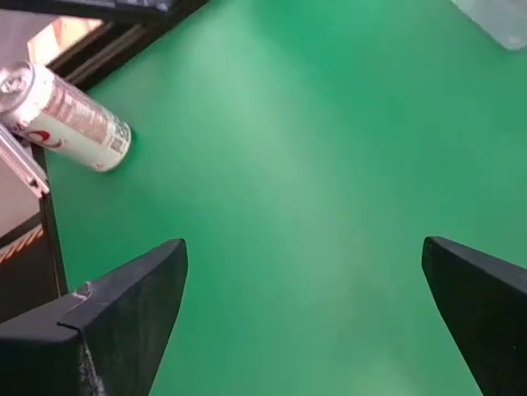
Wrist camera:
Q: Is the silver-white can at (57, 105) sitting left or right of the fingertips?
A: Left
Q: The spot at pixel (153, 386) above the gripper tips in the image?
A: No
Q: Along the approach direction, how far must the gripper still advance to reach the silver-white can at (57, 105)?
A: 23.3 centimetres
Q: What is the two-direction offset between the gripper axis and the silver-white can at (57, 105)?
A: 21.2 centimetres left, then 2.1 centimetres up
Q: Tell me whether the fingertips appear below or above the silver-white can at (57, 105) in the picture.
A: Below
